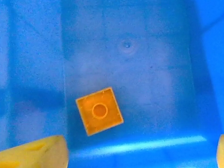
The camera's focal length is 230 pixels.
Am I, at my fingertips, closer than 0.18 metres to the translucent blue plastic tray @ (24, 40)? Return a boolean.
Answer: True
